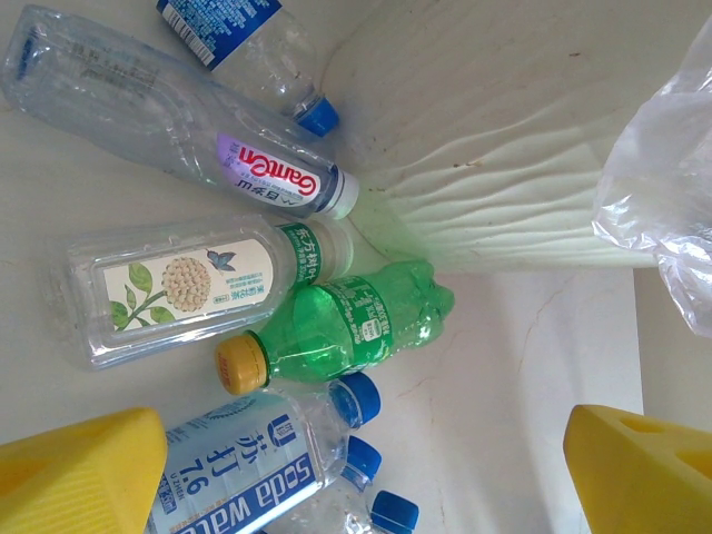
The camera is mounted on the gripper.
Query: Scrolling through this picture from its upper end, which of the green bottle located at (339, 327) or the blue cap located at (319, 119) do you come across first?
Result: The blue cap.
Query: A scanner reads this picture one horizontal line at a time, beginning with the bottom line. Which of the blue cap located at (319, 119) or the green bottle located at (339, 327) does it reach first?
Result: The green bottle.
